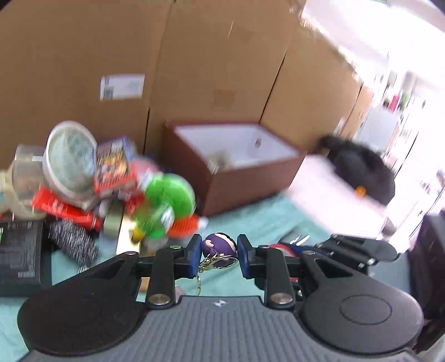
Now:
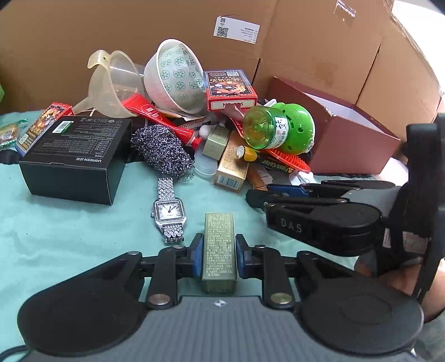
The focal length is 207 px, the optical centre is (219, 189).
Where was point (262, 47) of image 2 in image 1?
[151, 95]
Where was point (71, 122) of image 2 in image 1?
[2, 231]
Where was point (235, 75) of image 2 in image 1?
[119, 148]
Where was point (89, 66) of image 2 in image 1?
out of view
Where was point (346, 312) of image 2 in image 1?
on the gripper
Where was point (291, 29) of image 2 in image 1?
[179, 69]
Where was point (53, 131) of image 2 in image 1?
out of view
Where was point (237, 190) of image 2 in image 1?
hidden
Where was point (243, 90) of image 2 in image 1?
[124, 169]
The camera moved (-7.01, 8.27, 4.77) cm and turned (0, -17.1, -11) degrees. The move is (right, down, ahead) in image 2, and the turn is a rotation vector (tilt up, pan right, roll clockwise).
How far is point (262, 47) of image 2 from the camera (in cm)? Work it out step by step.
Same point in image 1: (151, 95)
Lens distortion: too large to triangulate
Depth ≈ 32.4 cm
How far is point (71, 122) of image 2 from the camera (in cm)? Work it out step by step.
Same point in image 1: (2, 231)
Lens distortion: too large to triangulate
Depth ≈ 18.7 cm
